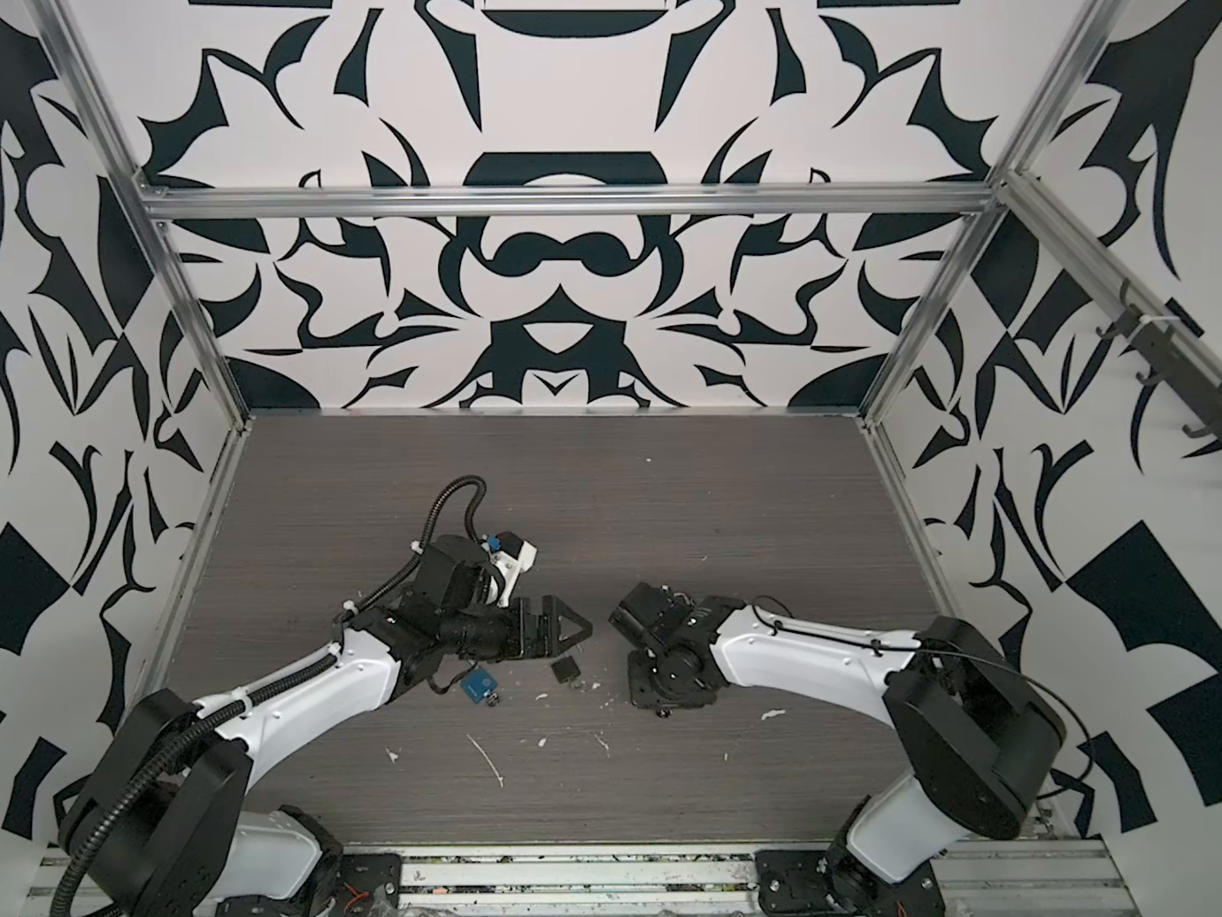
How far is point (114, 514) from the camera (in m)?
0.921
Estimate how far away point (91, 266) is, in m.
0.878
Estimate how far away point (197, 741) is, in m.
0.465
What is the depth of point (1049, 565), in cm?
86.8
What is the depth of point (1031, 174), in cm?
90.1
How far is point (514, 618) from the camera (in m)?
0.737
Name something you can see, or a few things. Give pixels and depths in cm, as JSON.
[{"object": "aluminium base rail", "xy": [439, 890], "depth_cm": 76.7}]
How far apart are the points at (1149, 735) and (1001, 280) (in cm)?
64.2
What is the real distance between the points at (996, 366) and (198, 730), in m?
1.099
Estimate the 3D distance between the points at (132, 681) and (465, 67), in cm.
94.6
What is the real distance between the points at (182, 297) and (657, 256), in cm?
75.3
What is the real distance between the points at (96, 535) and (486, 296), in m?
0.662
